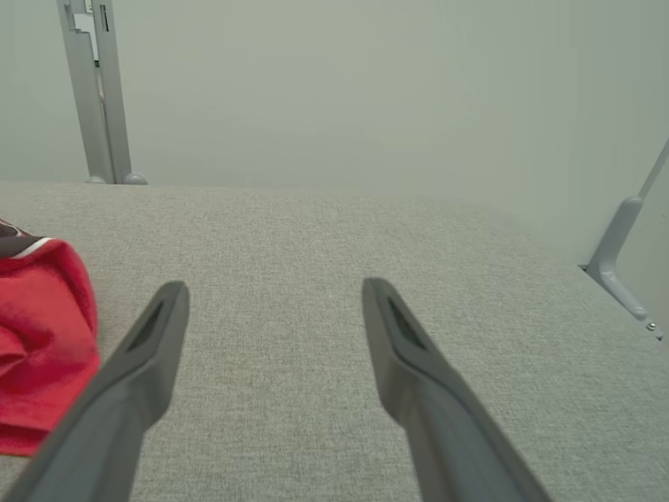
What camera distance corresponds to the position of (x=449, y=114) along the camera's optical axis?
77.6cm

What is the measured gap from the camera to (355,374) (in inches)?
9.66

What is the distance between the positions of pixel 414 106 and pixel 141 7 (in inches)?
17.90

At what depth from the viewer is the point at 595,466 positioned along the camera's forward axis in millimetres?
230

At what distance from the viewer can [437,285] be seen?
0.335 m

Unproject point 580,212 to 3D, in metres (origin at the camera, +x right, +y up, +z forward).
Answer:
(0.474, 0.075, 0.937)

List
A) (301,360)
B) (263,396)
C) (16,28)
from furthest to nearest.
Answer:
(16,28)
(301,360)
(263,396)

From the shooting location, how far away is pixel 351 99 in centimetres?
73.1

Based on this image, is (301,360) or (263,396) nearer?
(263,396)

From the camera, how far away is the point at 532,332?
0.310 m

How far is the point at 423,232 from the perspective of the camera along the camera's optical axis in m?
0.407

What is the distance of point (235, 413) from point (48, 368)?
0.303ft

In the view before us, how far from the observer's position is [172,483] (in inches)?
6.89

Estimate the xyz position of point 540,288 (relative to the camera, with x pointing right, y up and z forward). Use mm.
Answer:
(155, -29, 363)

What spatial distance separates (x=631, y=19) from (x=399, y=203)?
0.575 m

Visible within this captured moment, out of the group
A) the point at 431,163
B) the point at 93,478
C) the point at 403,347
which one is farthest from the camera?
the point at 431,163

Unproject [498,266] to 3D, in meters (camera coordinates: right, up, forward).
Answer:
(0.130, -0.013, 0.379)

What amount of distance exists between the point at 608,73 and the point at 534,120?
0.429 ft

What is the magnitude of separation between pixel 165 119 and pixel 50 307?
57.4cm

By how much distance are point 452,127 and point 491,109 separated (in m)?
0.067

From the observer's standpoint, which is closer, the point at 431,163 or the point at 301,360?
the point at 301,360

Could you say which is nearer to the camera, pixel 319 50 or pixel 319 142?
pixel 319 50

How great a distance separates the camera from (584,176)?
2.936ft
